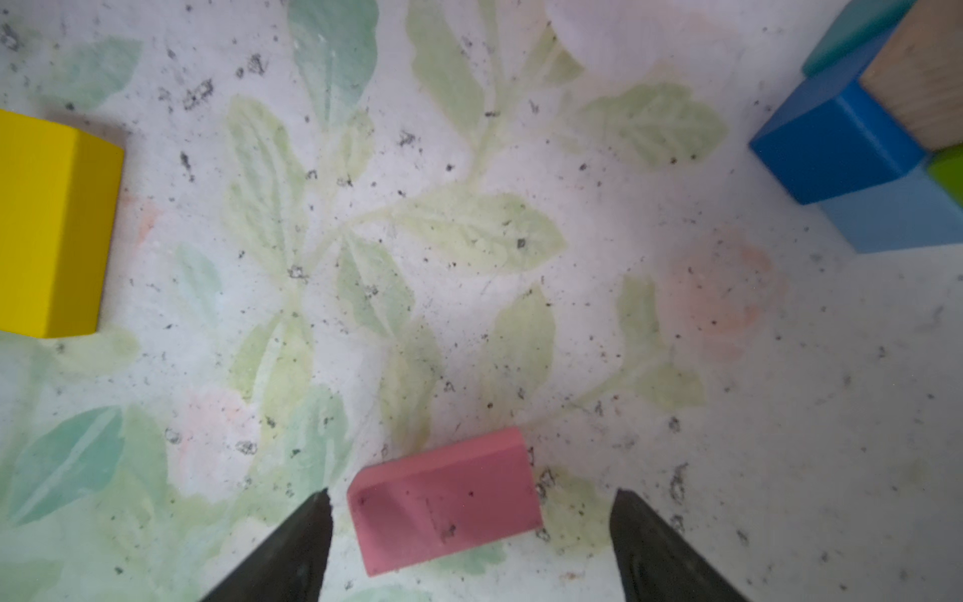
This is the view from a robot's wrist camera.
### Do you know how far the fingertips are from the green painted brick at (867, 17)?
18.7 cm.

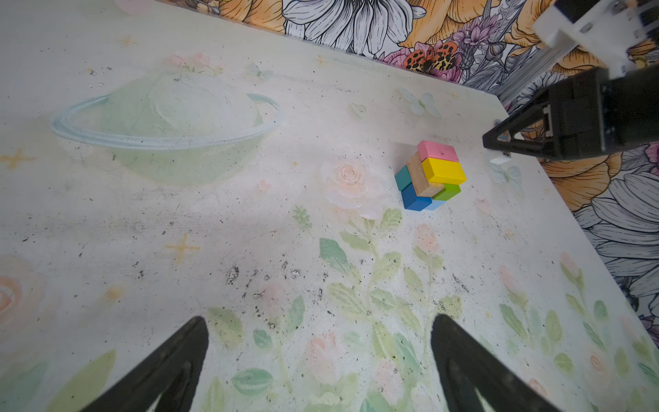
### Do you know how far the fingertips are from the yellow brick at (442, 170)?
30.7 cm.

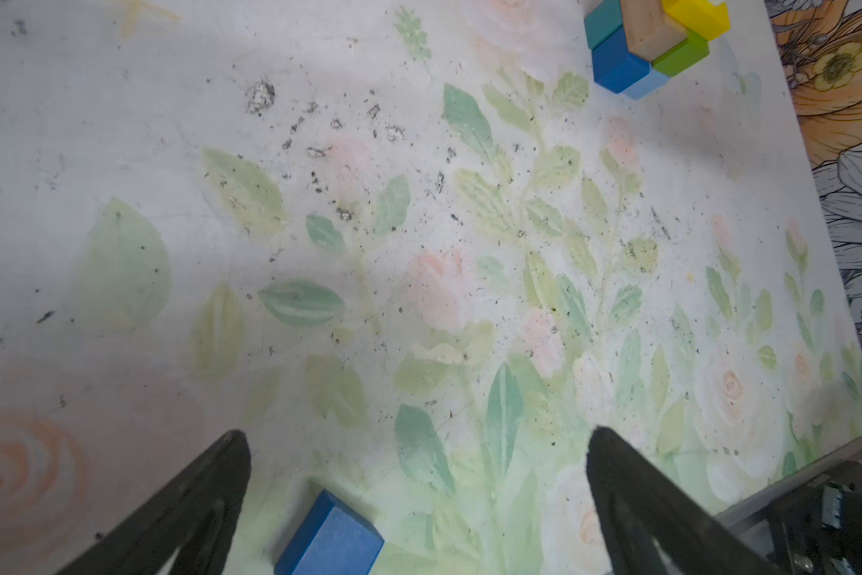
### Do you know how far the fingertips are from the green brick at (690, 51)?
33.9 cm.

